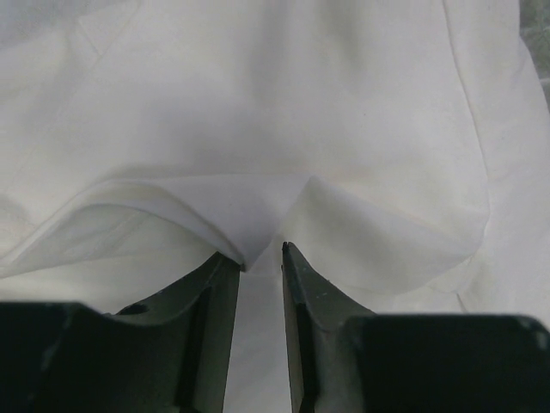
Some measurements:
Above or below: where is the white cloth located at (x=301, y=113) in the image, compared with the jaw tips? above
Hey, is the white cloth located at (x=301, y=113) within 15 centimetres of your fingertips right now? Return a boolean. true
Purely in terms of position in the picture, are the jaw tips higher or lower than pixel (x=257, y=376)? higher
